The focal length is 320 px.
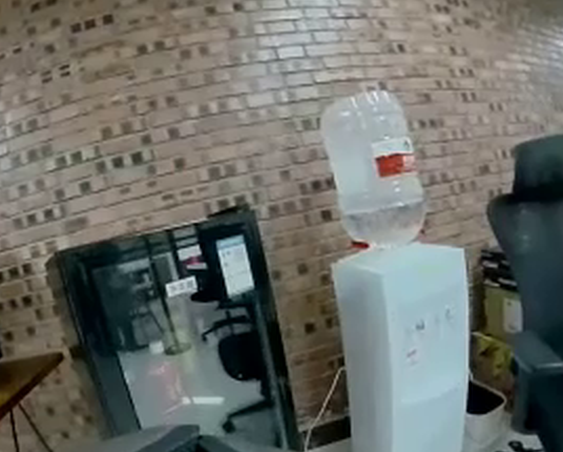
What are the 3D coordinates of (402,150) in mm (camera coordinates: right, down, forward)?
(338, -210, 899)

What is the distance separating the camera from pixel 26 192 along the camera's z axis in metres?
0.94

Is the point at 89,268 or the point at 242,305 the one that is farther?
the point at 242,305

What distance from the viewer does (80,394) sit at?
0.97 metres

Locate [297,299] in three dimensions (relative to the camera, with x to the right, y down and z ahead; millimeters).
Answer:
(68, 286, 1246)

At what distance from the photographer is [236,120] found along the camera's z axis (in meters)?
1.19

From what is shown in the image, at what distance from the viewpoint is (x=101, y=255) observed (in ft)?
1.39

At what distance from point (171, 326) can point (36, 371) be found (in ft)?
2.05

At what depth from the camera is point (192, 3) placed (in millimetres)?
1158

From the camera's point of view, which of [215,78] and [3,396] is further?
[215,78]

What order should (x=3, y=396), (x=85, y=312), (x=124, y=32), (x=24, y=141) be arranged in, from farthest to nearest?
(x=124, y=32), (x=24, y=141), (x=3, y=396), (x=85, y=312)

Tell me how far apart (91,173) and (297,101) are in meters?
0.84

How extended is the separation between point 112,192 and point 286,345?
2.966 feet

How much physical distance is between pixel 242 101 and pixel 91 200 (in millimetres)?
686

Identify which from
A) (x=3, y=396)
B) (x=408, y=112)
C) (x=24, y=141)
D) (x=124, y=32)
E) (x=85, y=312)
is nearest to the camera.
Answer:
(x=85, y=312)

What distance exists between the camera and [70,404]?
3.117 ft

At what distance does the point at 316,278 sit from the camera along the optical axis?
127.1cm

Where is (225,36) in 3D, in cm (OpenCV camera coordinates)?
(-18.7, -76.5, 119.4)

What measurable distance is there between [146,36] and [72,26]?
12.43 inches

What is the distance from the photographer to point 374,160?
0.89 m

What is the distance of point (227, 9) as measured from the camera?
1.20m

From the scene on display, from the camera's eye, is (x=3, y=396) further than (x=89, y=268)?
Yes

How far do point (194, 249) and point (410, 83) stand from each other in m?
1.37
